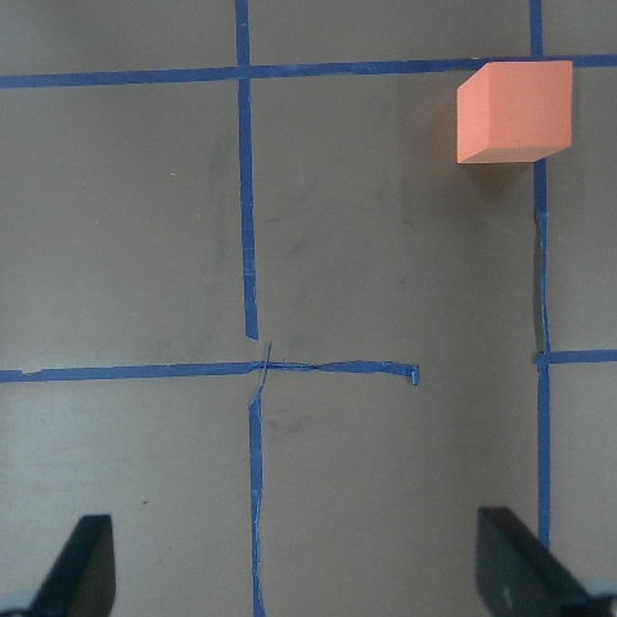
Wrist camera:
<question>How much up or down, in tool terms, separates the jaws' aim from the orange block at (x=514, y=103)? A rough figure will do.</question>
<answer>Up: 177 millimeters.</answer>
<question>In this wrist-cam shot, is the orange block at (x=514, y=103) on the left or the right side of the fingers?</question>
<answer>Right.</answer>
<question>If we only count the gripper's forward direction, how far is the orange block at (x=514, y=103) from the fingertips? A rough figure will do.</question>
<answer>285 millimeters.</answer>
